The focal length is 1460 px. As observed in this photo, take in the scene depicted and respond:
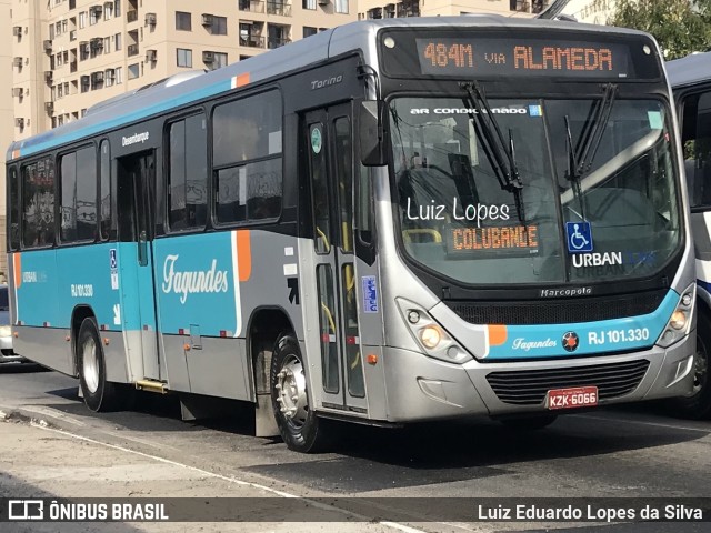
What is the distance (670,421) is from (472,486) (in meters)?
4.29

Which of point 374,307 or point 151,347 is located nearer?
point 374,307

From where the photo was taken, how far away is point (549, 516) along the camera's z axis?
28.3ft

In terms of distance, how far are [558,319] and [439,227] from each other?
110 centimetres

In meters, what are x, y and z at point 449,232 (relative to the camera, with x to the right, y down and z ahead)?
(0.68, -0.24, 10.52)

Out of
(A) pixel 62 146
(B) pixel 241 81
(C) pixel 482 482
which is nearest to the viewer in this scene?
(C) pixel 482 482

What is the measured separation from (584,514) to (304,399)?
3.78 m

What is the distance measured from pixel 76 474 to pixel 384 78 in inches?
145

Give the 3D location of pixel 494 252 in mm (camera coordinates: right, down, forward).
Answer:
(1006, -100, 10531)

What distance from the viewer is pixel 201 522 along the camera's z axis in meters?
8.54

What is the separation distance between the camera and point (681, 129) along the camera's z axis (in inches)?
539

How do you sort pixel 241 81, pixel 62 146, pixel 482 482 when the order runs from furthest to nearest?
pixel 62 146
pixel 241 81
pixel 482 482

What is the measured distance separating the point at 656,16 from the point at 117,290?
424 inches

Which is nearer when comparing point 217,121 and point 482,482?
point 482,482

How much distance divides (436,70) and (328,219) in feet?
4.78

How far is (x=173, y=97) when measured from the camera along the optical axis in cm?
1462

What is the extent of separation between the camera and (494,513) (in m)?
8.84

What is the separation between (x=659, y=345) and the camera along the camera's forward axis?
11.0 metres

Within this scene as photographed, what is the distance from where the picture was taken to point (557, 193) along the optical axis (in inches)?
424

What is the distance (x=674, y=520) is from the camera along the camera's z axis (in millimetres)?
8430

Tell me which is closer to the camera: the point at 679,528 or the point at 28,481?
the point at 679,528

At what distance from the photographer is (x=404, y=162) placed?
34.7 ft

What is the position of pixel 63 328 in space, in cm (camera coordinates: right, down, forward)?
(-359, 76, 1798)
